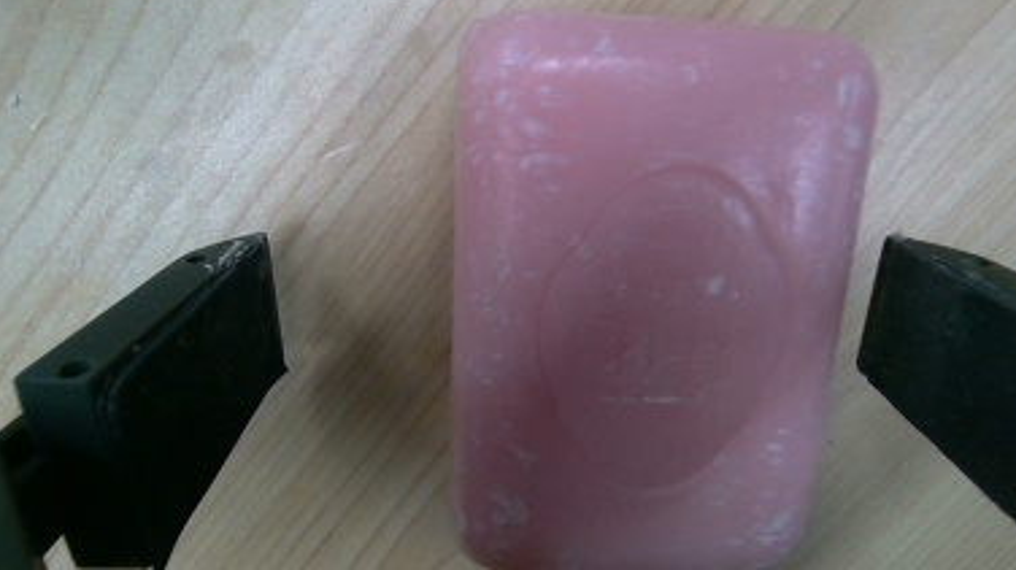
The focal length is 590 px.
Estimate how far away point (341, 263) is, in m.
0.098
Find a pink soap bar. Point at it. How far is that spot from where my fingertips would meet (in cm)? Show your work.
Where the fingertips would meet: at (560, 256), depth: about 11.2 cm
Pink soap bar: at (666, 136), depth: about 6.5 cm
Ahead = object depth - fingertip depth = 6.5 - 11.2 = -4.7 cm
Right of the fingertips: about 0.8 cm
Down from the fingertips: about -1.4 cm
Total distance = sqrt(ahead^2 + right^2 + down^2) = sqrt((-4.7)^2 + 0.8^2 + (-1.4)^2) = 5.0 cm
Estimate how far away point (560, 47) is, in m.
0.065
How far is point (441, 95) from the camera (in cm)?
9.3
